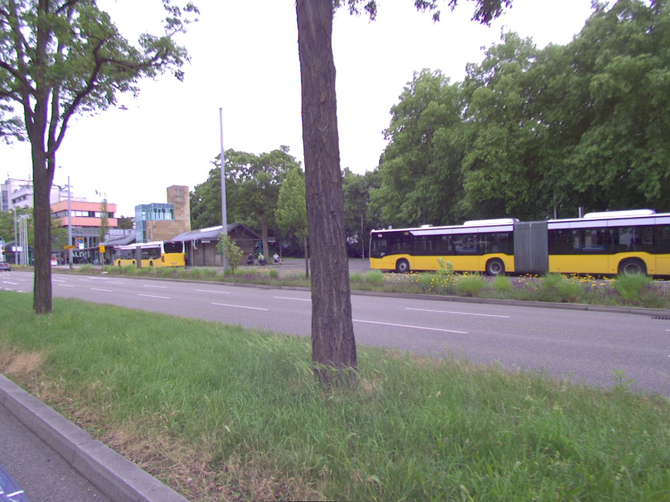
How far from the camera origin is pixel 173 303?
1446cm

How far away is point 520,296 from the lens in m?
13.7

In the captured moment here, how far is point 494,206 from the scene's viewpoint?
28110 millimetres

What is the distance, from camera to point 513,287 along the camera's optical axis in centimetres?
1449

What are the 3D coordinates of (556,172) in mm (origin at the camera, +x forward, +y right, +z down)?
(28314, 14541, -5017)

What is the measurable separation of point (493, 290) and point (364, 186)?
48.6 metres

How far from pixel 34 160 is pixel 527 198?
2458 centimetres

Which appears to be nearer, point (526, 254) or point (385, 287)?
point (385, 287)

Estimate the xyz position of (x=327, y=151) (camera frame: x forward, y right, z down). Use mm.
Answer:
(4057, -79, -943)

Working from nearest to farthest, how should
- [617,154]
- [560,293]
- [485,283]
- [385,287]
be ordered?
[560,293] → [485,283] → [385,287] → [617,154]

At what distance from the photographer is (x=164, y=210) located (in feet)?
198

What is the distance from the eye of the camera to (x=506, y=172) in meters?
25.2

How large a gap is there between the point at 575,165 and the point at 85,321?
87.3 ft

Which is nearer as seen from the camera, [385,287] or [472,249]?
[385,287]

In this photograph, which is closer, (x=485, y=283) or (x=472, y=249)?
(x=485, y=283)

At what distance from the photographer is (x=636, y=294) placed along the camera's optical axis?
12.2 meters

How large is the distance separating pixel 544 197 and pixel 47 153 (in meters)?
25.2

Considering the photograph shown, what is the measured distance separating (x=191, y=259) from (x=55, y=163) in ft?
143

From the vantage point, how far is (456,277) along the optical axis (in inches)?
607

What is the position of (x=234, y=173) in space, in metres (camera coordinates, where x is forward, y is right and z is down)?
(44.92, -10.96, -8.22)

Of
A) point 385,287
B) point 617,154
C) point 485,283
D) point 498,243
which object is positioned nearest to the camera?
point 485,283

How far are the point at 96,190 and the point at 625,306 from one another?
4378cm

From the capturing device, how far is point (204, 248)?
1933 inches
